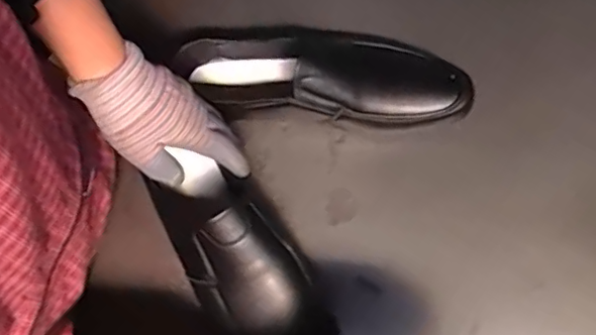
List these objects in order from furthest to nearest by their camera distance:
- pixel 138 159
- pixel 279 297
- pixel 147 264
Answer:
1. pixel 147 264
2. pixel 279 297
3. pixel 138 159

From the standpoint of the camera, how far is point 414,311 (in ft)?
1.836

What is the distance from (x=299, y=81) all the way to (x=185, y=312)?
0.242 metres

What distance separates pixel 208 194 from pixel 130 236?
92mm

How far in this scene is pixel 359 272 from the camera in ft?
1.845

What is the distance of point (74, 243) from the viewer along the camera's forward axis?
0.461 m

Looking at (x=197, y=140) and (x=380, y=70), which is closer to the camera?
(x=197, y=140)

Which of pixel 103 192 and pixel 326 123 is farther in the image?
pixel 326 123

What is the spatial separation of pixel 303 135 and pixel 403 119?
106mm

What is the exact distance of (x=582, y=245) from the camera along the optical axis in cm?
56.7

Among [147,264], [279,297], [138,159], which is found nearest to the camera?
[138,159]

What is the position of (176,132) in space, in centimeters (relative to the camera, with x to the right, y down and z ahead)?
(-9.6, -2.7, 46.4)

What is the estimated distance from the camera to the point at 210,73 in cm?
61.3

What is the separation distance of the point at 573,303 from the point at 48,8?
515mm

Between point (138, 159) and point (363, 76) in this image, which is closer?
point (138, 159)

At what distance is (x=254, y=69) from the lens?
24.15 inches

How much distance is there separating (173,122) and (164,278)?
187mm

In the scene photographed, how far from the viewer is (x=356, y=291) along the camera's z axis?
557 millimetres

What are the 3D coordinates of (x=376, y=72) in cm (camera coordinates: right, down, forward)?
(7.5, -9.1, 56.3)

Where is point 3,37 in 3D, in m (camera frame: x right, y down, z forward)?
(-0.160, -0.070, 0.320)

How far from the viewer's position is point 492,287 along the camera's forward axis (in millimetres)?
566

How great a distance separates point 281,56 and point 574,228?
0.334m

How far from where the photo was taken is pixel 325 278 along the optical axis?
55.4cm
